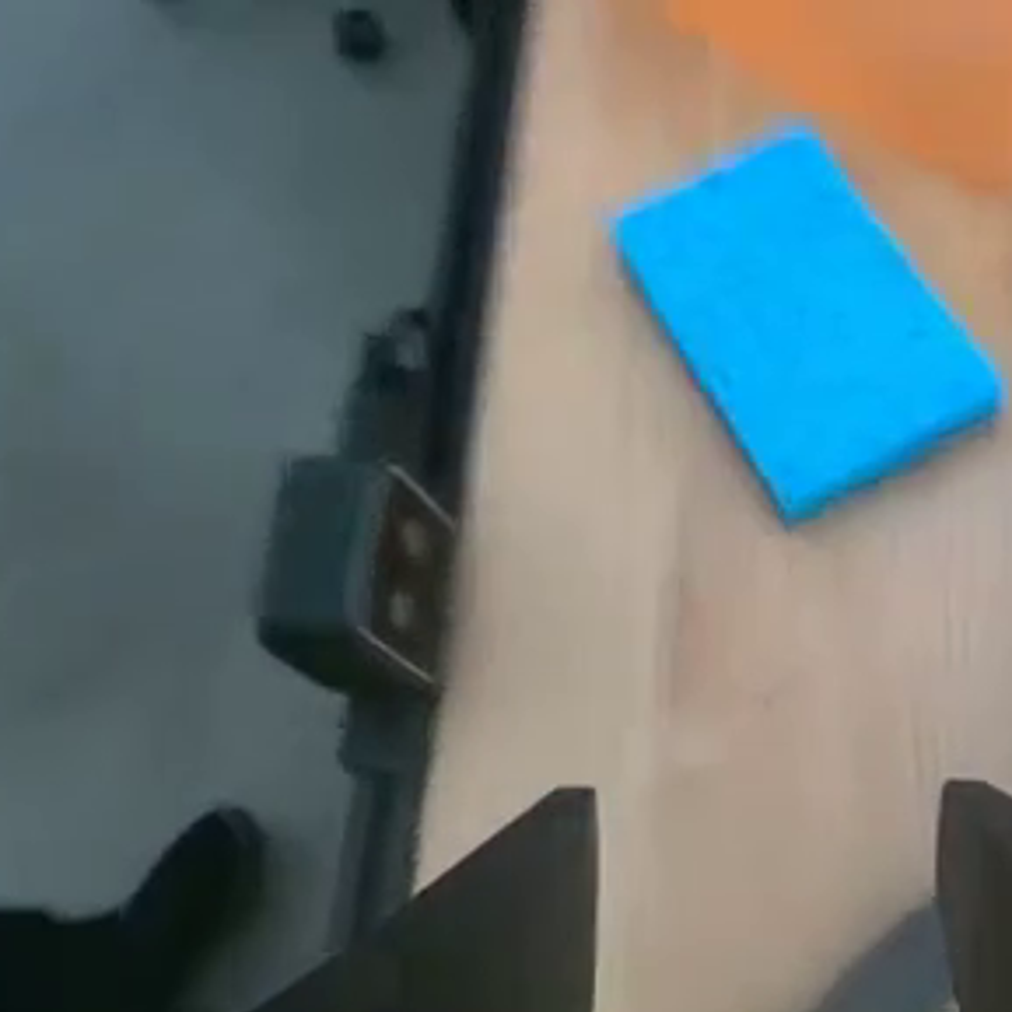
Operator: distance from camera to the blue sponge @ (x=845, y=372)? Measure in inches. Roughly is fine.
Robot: 11 inches.
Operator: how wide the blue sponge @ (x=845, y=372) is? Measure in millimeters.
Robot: About 62 millimeters across.
